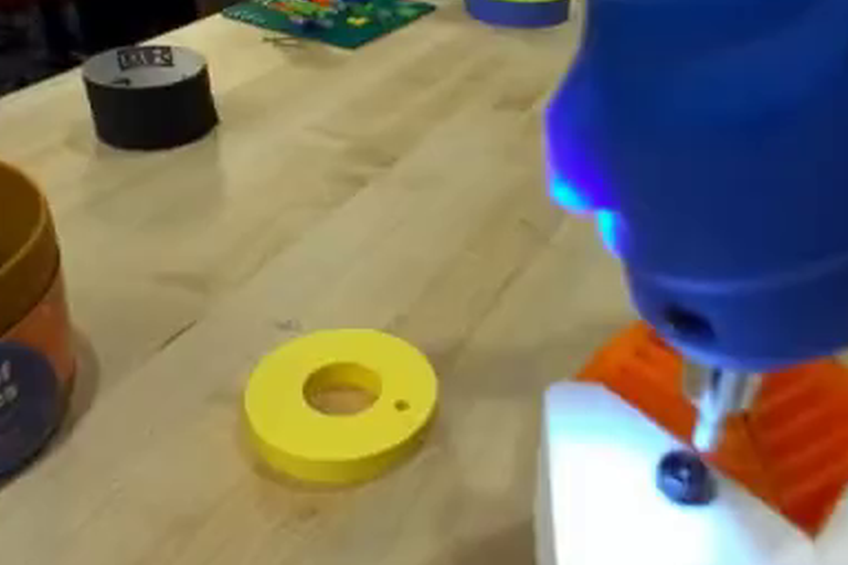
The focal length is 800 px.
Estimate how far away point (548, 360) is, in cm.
42.5
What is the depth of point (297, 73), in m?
0.710
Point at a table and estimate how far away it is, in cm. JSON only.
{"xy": [361, 188], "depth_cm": 55.7}
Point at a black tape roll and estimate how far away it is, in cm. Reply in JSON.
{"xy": [151, 96], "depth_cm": 56.1}
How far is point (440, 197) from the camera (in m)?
0.557
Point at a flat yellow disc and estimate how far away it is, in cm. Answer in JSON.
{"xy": [343, 402], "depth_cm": 38.5}
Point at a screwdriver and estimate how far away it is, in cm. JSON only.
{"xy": [804, 100], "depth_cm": 9.0}
